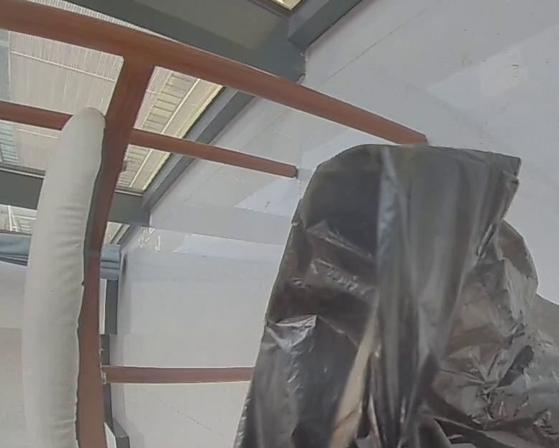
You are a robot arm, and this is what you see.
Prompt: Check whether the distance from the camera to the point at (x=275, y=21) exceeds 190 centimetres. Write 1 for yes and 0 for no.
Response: 0

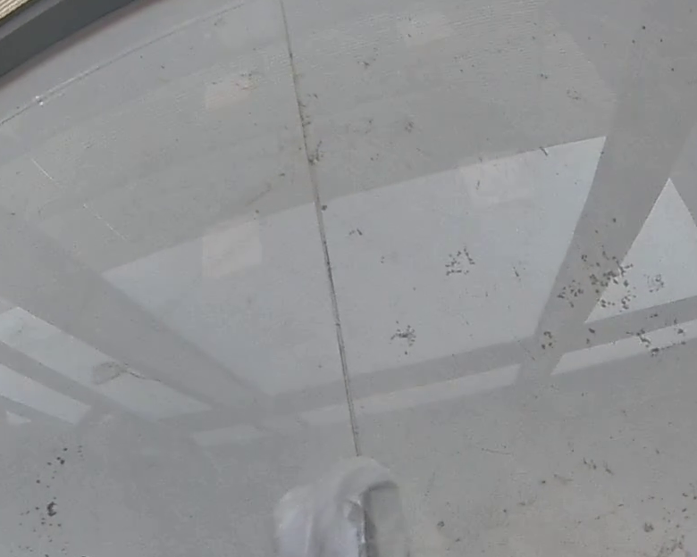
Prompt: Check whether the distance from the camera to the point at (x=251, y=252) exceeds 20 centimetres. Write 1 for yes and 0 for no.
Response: 1

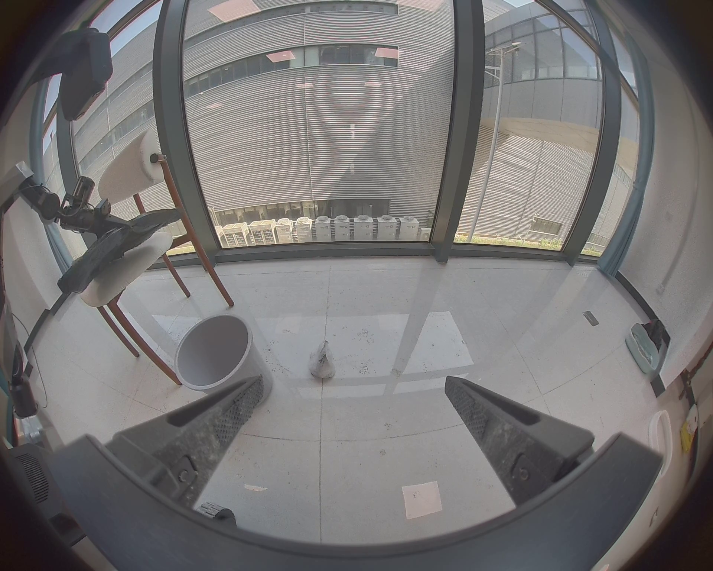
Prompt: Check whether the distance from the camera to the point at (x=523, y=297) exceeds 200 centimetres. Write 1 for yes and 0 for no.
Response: 0

